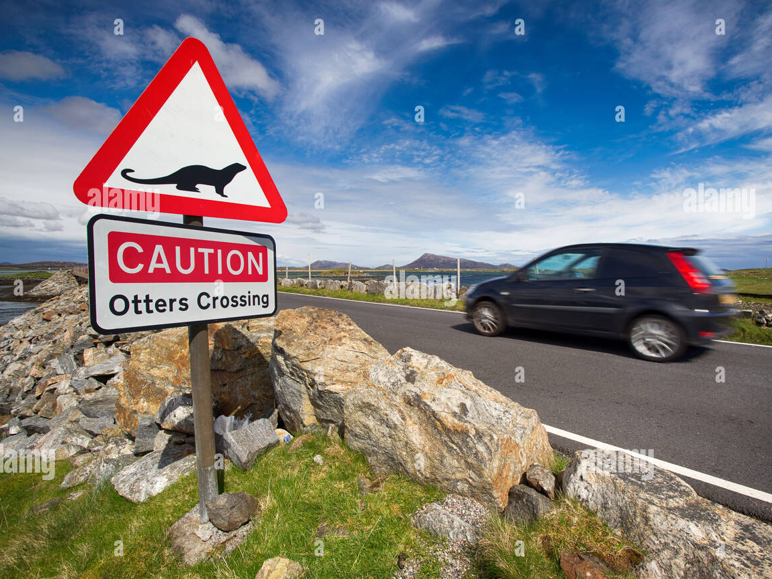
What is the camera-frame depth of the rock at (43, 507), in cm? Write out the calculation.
Edges: (28, 515), (62, 497)
True size across the line of sight ≈ 35.1 cm
Size in pixels = √((62 − 28)² + (515 − 497)²) = 38 px
Focal length ≈ 360 px
Depth = focal length × true size / size in pixels = 360 × 35.1 / 38 = 332.5 cm
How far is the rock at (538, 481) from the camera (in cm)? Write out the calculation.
Edges: (526, 470), (555, 488)
True size across the line of sight ≈ 21.9 cm
Size in pixels = √((555 − 526)² + (488 − 470)²) = 34 px
Depth = focal length × true size / size in pixels = 360 × 21.9 / 34 = 231.9 cm
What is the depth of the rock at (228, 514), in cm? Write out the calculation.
Edges: (206, 507), (257, 507)
True size across the line of sight ≈ 31.5 cm
Size in pixels = 257 − 206 = 51 px
Depth = focal length × true size / size in pixels = 360 × 31.5 / 51 = 222.4 cm
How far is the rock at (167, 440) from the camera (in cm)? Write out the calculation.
Edges: (153, 440), (185, 440)
True size across the line of sight ≈ 31.6 cm
Size in pixels = 185 − 153 = 32 px
Depth = focal length × true size / size in pixels = 360 × 31.6 / 32 = 355.5 cm
